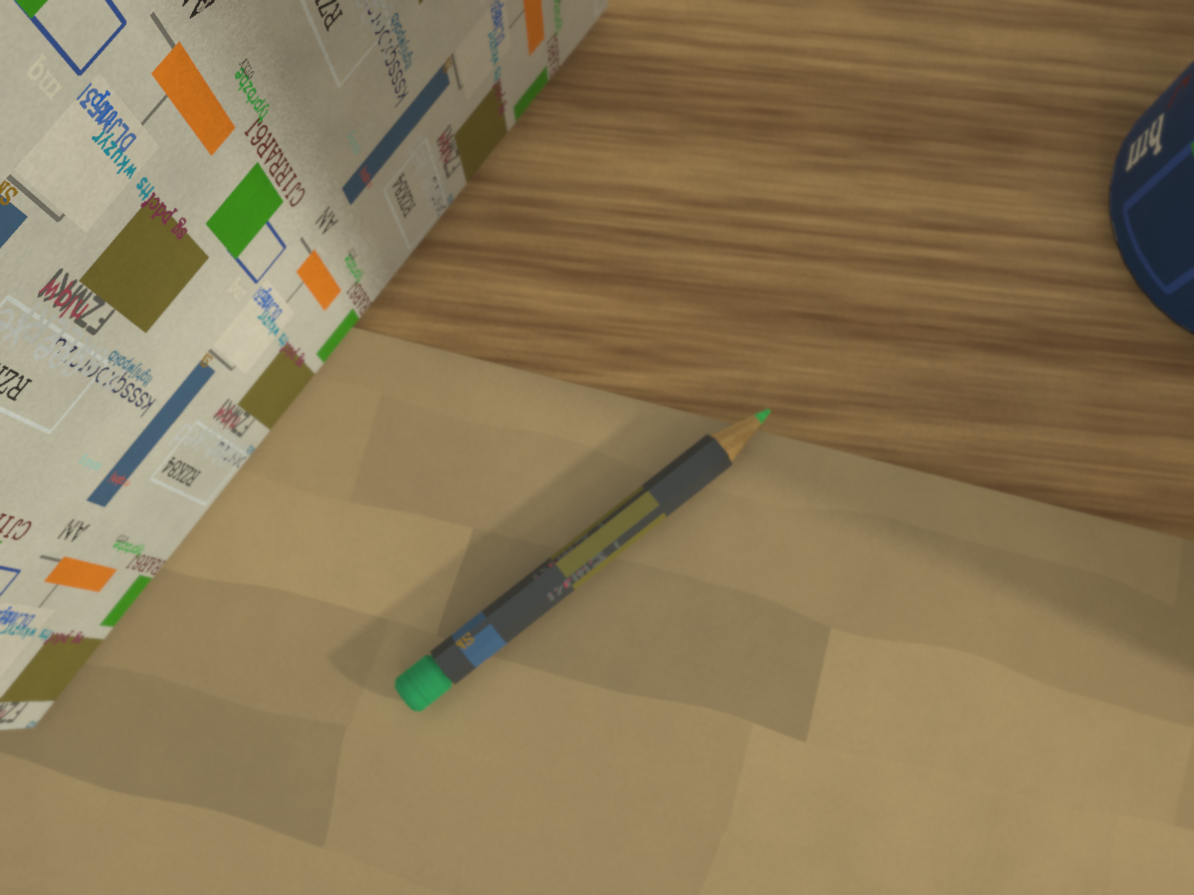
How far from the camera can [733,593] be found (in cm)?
23.5

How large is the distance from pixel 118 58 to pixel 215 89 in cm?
2.0

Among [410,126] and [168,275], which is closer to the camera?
[168,275]

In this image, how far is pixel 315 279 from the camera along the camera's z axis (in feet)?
0.708

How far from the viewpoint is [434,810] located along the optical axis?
227 mm

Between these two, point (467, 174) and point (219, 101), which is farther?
point (467, 174)

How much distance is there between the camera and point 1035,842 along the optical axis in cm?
22.5

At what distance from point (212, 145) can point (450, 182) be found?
88 mm

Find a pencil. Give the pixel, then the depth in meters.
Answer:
(572, 565), 0.229 meters

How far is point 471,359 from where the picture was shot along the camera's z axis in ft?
0.805

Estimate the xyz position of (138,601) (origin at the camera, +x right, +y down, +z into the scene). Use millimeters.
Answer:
(-93, 31, 235)

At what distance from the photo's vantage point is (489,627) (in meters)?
0.226

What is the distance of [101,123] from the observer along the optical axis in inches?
5.42

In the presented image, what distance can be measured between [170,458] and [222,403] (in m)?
0.014

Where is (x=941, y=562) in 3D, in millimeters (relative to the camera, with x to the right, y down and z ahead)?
(71, 24, 236)

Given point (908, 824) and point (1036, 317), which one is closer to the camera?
point (908, 824)

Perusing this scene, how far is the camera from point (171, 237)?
0.165 metres

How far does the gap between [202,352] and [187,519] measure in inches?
2.01
